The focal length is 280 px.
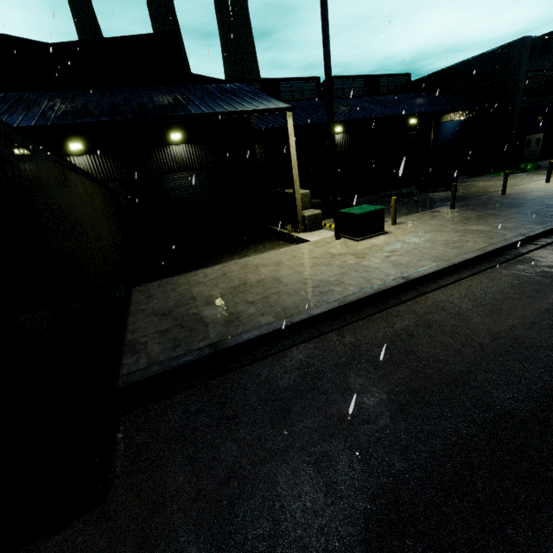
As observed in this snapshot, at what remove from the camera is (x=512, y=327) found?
521 cm

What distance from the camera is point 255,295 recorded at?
24.5ft

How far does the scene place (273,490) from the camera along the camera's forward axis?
10.4 ft

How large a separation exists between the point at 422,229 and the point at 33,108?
15987 millimetres

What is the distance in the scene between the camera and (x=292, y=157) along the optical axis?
1297 cm

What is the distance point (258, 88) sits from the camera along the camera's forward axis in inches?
1001

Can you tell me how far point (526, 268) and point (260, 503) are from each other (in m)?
8.46

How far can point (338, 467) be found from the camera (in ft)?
10.8

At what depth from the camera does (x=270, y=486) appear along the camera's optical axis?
10.6 feet

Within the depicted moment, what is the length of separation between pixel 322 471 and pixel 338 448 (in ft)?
1.15

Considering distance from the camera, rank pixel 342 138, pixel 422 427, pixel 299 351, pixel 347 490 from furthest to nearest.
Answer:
pixel 342 138 > pixel 299 351 > pixel 422 427 > pixel 347 490

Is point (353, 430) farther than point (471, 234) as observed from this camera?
No

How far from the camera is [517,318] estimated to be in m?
5.43

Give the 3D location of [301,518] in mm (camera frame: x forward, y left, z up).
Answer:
(2877, -256, -2522)

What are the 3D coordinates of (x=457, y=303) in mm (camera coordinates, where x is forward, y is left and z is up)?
(6207, -4064, -611)

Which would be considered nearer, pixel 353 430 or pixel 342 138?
pixel 353 430

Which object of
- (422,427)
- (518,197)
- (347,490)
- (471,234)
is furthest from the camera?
(518,197)

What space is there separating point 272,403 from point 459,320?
4.16 meters

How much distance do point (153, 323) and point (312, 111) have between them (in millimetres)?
21051

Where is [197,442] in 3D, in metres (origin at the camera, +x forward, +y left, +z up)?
(3.88, 1.11, -2.33)

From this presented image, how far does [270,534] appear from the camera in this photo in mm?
2793

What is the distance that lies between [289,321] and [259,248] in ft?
29.7
